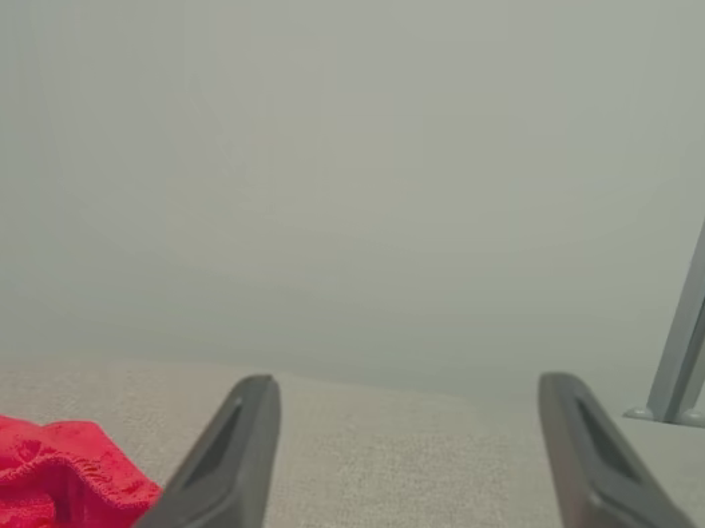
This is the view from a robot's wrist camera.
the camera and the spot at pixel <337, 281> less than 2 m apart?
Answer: Yes.
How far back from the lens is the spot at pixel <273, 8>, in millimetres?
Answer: Approx. 693 mm.
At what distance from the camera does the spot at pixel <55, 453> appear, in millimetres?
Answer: Approx. 305 mm.
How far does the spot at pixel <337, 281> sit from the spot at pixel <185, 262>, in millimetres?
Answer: Approx. 177 mm.
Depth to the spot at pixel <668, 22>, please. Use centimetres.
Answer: Approx. 65.5 cm.
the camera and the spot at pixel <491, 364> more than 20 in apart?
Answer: Yes.
